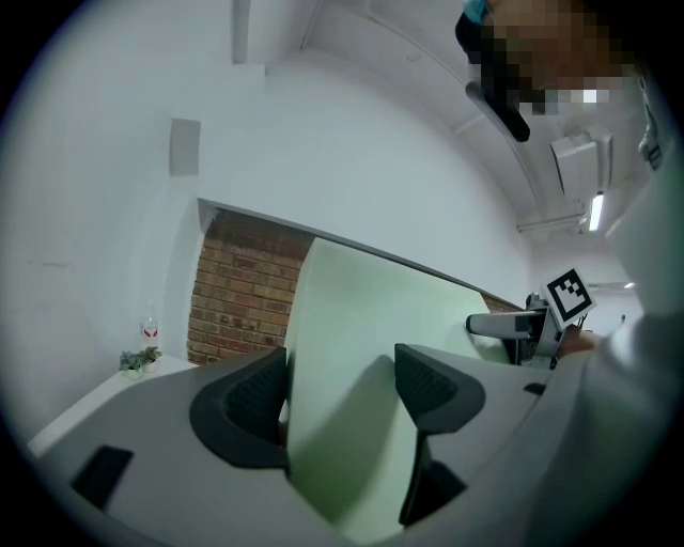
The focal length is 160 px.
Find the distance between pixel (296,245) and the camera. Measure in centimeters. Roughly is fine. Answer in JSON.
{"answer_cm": 82}

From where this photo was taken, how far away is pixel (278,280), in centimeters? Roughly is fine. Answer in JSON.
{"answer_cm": 78}

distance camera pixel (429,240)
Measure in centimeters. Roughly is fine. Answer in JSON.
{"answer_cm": 96}

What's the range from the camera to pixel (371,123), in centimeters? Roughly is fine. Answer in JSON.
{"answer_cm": 85}

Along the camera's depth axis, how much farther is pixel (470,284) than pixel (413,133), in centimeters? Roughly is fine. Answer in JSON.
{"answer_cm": 18}

